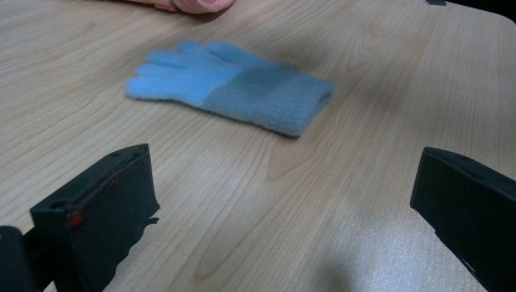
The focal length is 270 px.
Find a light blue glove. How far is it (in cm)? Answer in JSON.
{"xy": [213, 77], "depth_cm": 17.8}
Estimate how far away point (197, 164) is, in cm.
14.6
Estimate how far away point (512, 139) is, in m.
0.177
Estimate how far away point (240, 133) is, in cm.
16.4
